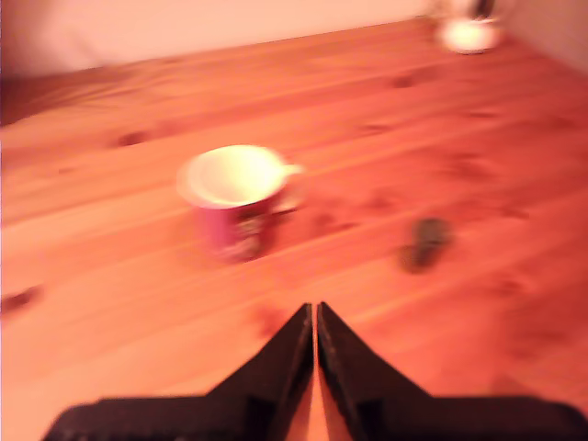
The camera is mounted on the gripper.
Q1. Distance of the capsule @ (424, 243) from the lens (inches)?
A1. ~14.7 in

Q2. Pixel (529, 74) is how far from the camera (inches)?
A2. ~26.6 in

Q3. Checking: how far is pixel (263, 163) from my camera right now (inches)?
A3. ~15.4 in

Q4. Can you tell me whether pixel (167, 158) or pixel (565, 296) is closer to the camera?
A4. Pixel (565, 296)

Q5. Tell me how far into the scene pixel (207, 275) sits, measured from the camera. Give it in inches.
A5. ~15.2 in

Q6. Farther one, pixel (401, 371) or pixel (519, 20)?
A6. Pixel (519, 20)

